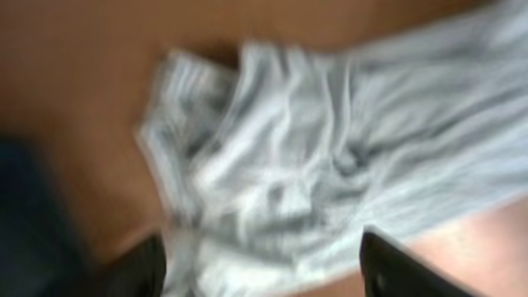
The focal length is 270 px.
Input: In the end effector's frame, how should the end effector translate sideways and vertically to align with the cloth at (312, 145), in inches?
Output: 1.8 in to the right and 1.5 in down
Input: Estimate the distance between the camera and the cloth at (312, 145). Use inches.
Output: approx. 10.1 in
